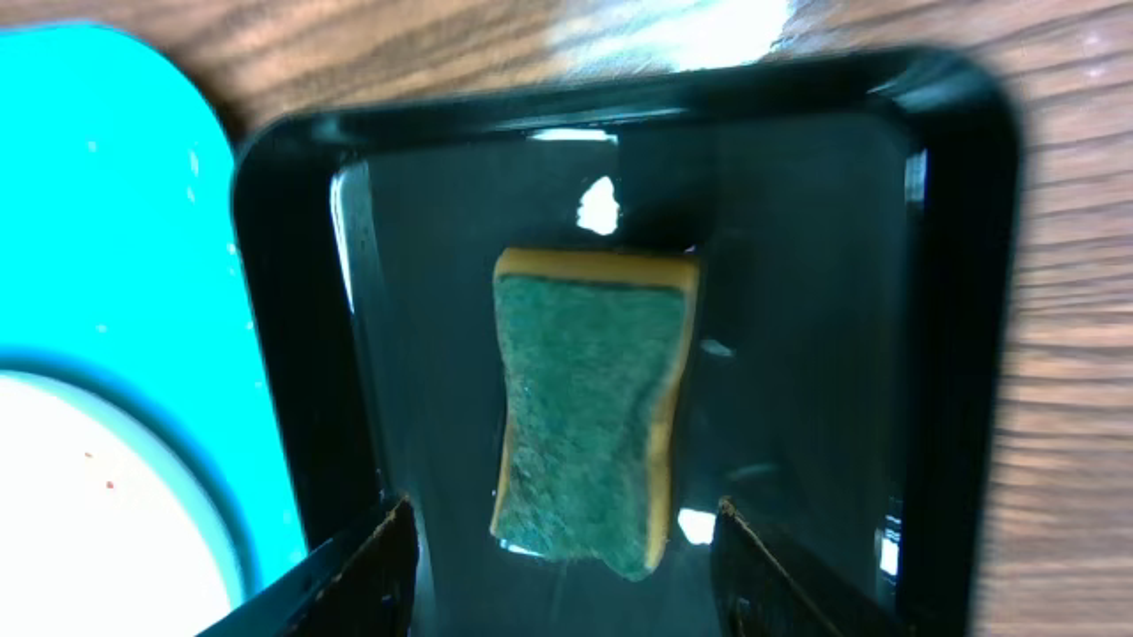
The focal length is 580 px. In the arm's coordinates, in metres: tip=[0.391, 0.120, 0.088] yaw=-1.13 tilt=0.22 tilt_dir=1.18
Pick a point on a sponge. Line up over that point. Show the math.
Sponge: pixel (595, 308)
Spot straight below the gripper: (597, 381)
Error right in the picture ≈ 0.000 m
Error up in the picture ≈ 0.021 m
Picture right, in the arm's axes = (cos(yaw), sin(yaw)) = (cos(-1.13), sin(-1.13)) = (0.427, -0.904)
Picture up, in the arm's axes = (-sin(yaw), cos(yaw)) = (0.904, 0.427)
Move = error right × picture right + error up × picture up = 0.000 × (0.427, -0.904) + 0.021 × (0.904, 0.427) = (0.019, 0.009) m
Goal = tip + move = (0.391, 0.120) + (0.019, 0.009) = (0.410, 0.129) m
Length of the move = √(0.019² + 0.009²) = 0.021 m
Already lined up (within 0.02 m)? 0.021 ≥ 0.02, so no
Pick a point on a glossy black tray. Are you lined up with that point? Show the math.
Glossy black tray: pixel (820, 168)
Spot straight below the gripper: (597, 381)
Error right in the picture ≈ 0.059 m
Error up in the picture ≈ 0.056 m
Picture right, in the arm's axes = (cos(yaw), sin(yaw)) = (cos(-1.13), sin(-1.13)) = (0.427, -0.904)
Picture up, in the arm's axes = (-sin(yaw), cos(yaw)) = (0.904, 0.427)
Move = error right × picture right + error up × picture up = 0.059 × (0.427, -0.904) + 0.056 × (0.904, 0.427) = (0.076, -0.029) m
Goal = tip + move = (0.391, 0.120) + (0.076, -0.029) = (0.467, 0.091) m
Length of the move = √(0.076² + (-0.029)²) = 0.081 m
Lined up (within 0.02 m)? 0.081 ≥ 0.02, so no
